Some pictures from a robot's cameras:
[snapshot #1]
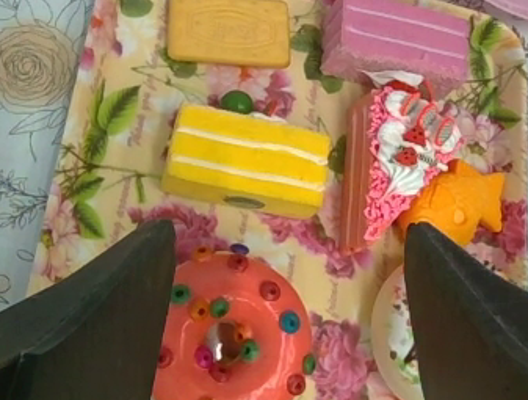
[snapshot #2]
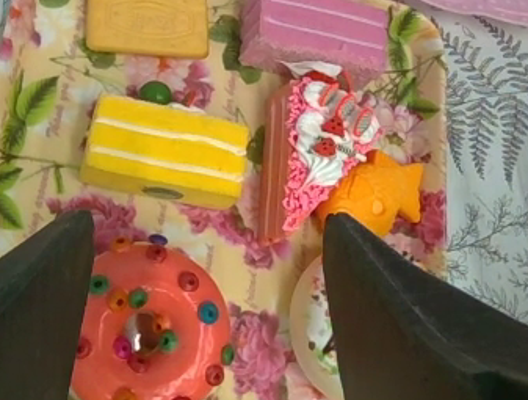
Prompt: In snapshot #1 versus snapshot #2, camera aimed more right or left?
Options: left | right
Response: left

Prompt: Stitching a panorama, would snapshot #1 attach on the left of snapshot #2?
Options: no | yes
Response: yes

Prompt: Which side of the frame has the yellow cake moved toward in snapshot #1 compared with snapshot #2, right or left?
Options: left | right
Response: right

